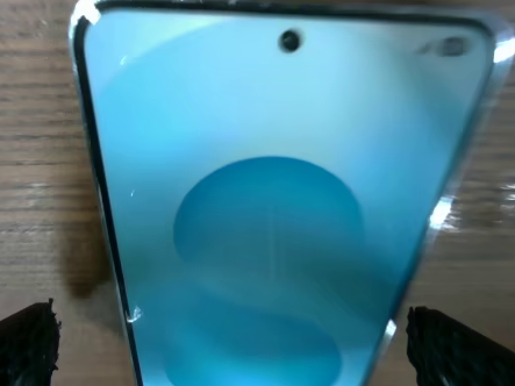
How far left or right should I steer the arm to line up with the phone located at (281, 114), in centimetres? Use signs: + is right. Answer: +0.9
In the robot's wrist image, does the tool tip move up or down to aim at the phone located at (281, 114)? Answer: up
